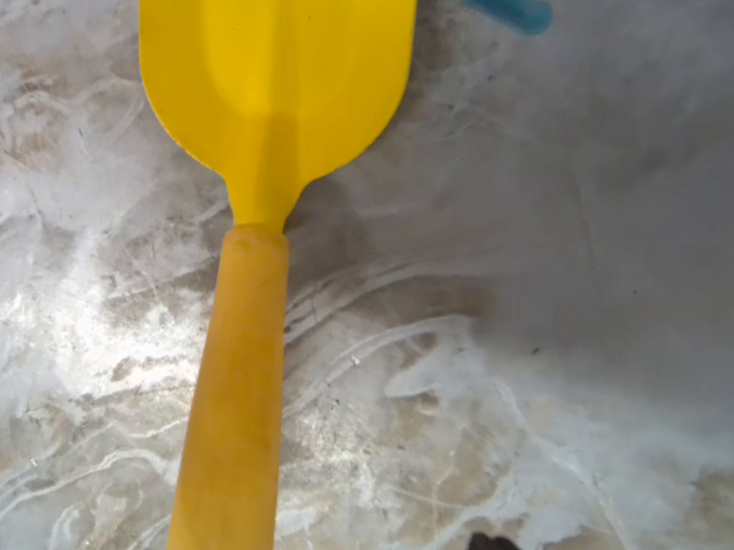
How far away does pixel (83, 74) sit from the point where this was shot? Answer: roughly 13.9 cm
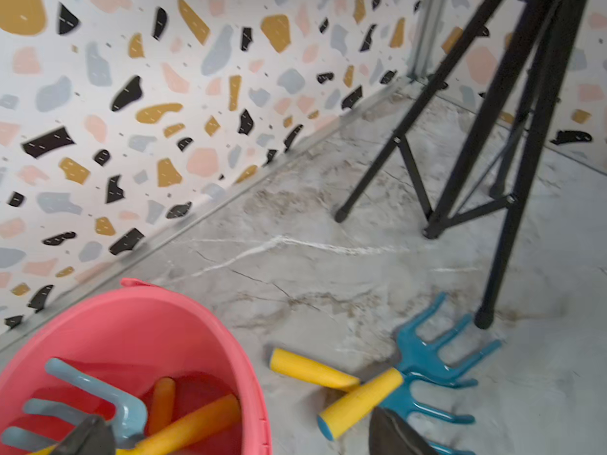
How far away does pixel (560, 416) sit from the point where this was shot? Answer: roughly 37.7 cm
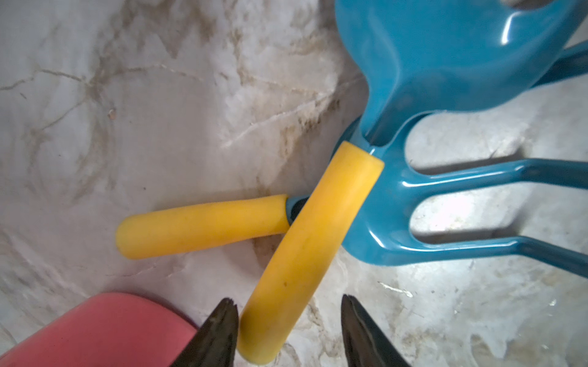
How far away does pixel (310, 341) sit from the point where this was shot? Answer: roughly 14.0 cm
